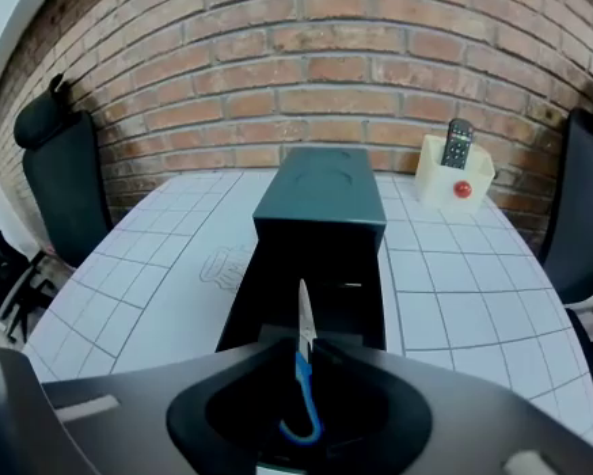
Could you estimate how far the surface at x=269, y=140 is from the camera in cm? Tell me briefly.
I'd estimate 43cm.
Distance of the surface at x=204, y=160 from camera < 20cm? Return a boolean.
false
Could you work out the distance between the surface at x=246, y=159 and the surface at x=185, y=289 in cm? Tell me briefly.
The distance is about 35cm.
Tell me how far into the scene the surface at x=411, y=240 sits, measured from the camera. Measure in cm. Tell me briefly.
It's 27cm away.
